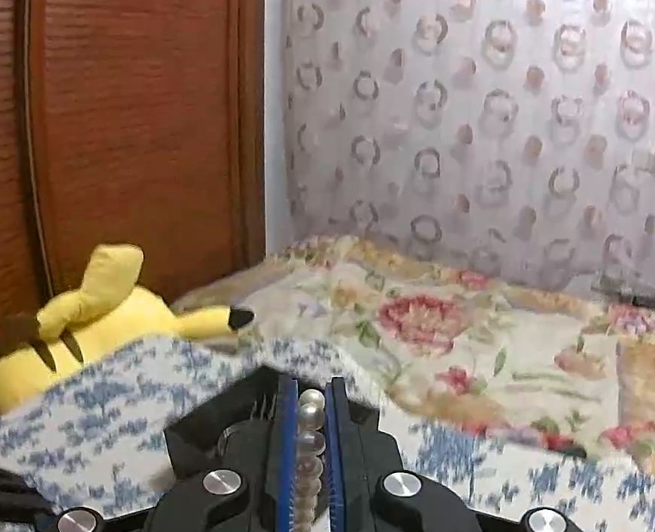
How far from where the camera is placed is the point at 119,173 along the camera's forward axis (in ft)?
3.456

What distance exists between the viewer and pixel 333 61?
2.194 meters

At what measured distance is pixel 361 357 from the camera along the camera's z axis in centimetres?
104.4

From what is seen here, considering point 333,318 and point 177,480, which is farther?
point 333,318

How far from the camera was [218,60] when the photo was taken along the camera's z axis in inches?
50.97

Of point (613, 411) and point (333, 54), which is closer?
point (613, 411)

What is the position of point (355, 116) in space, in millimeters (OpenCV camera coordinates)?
(140, -745, 2241)

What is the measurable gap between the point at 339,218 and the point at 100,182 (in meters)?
1.569

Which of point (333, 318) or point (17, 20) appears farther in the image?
point (333, 318)

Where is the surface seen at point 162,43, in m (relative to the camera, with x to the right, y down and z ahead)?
(-0.432, -0.593, 1.081)

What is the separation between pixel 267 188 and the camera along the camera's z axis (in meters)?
2.488

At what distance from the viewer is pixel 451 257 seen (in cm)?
223.8

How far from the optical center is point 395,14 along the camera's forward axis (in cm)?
198.4

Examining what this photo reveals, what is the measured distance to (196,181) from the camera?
1.326m

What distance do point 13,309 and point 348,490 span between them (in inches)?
42.07

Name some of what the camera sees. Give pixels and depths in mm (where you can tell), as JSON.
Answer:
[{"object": "floral cover", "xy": [465, 342], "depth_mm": 1134}, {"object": "pearl necklace", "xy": [309, 448]}]

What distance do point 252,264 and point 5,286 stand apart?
0.967 meters

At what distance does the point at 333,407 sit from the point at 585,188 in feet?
6.958
